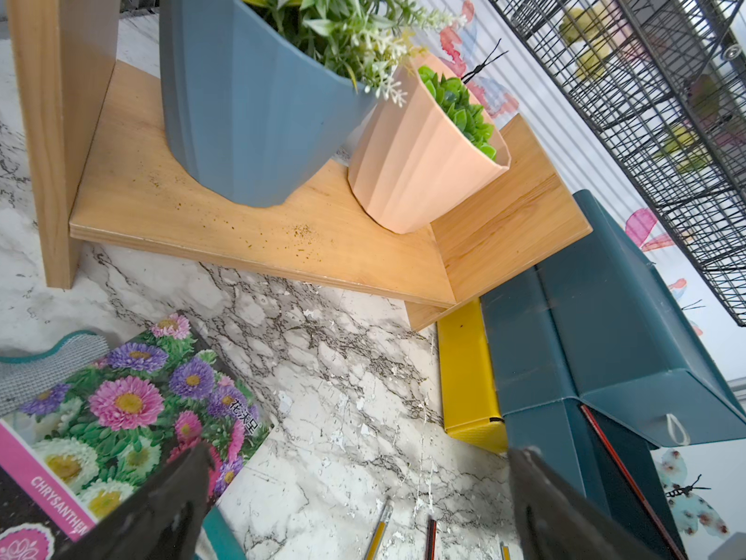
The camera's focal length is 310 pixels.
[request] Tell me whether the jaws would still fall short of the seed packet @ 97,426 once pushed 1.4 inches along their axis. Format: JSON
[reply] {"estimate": true}
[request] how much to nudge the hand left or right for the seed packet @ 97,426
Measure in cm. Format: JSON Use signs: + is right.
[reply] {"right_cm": -14.6}
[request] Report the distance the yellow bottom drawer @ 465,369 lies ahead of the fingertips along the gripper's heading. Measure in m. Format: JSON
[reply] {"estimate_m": 0.223}
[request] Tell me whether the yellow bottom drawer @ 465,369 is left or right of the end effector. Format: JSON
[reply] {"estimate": "right"}
